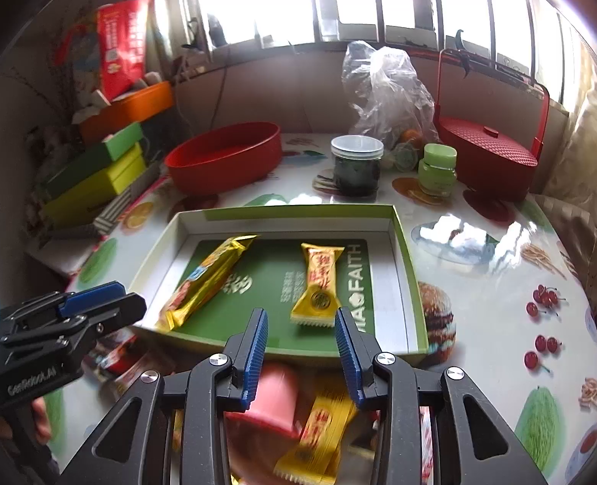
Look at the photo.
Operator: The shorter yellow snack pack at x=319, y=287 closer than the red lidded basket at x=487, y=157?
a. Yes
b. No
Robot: a
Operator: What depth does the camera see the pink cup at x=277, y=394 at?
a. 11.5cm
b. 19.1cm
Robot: a
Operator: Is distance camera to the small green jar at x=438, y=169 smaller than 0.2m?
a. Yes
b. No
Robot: b
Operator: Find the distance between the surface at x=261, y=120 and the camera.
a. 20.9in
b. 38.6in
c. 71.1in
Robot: a
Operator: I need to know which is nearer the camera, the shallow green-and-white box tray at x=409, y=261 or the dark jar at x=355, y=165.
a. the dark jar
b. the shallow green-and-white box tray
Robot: b
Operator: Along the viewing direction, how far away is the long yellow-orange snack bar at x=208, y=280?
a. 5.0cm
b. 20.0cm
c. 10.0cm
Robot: b
